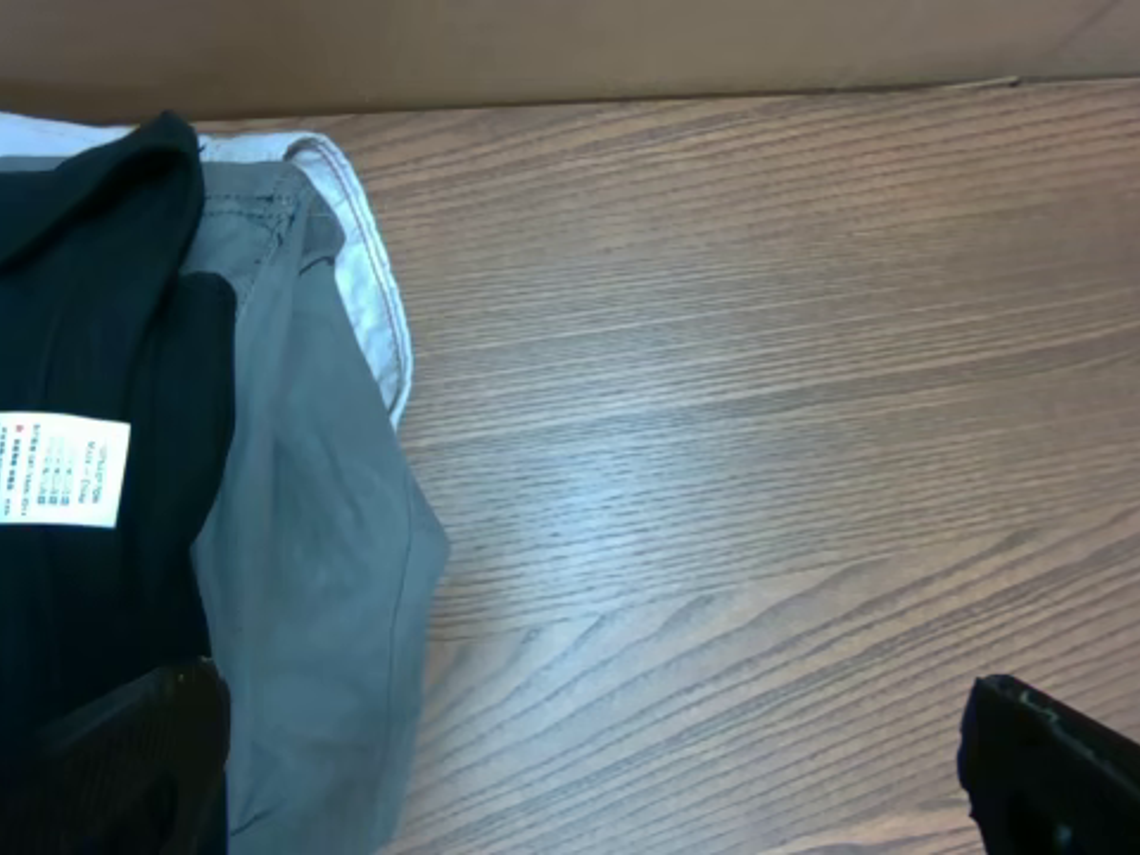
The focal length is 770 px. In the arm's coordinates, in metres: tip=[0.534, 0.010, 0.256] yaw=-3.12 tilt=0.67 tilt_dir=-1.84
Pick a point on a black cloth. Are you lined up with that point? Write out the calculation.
Black cloth: pixel (17, 305)
Where the gripper would land, going straight down: (467, 609)
Gap right in the picture ≈ -0.126 m
Gap up in the picture ≈ 0.084 m
Picture right, in the arm's axes = (cos(yaw), sin(yaw)) = (cos(-3.12), sin(-3.12)) = (-1.000, -0.022)
Picture up, in the arm's axes = (-sin(yaw), cos(yaw)) = (0.022, -1.000)
Move = gap right × picture right + gap up × picture up = -0.126 × (-1.000, -0.022) + 0.084 × (0.022, -1.000) = (0.128, -0.081) m
Goal = tip + move = (0.534, 0.010) + (0.128, -0.081) = (0.662, -0.071) m
Length of the move = √(0.128² + (-0.081)²) = 0.151 m
Lined up (within 0.02 m)? 0.151 ≥ 0.02, so no
